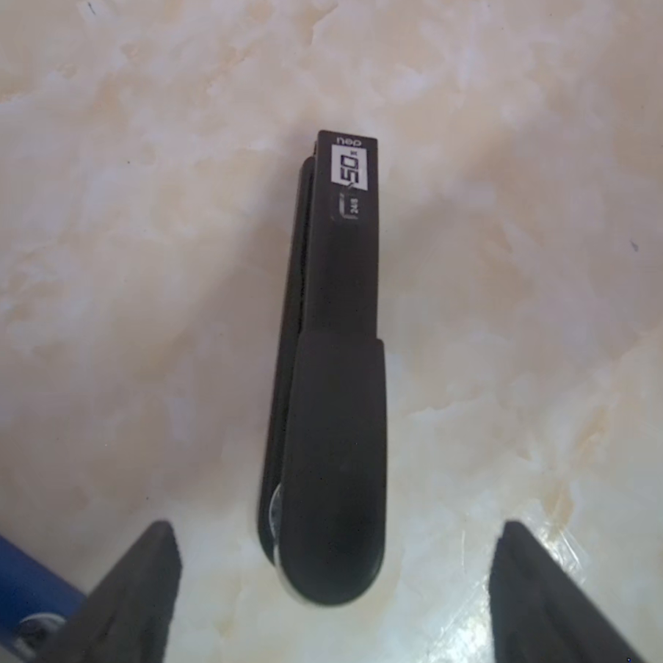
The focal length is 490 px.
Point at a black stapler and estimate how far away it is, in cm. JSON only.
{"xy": [324, 457], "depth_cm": 12.7}
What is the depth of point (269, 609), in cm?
17.8
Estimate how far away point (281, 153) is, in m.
0.22
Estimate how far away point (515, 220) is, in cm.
22.5
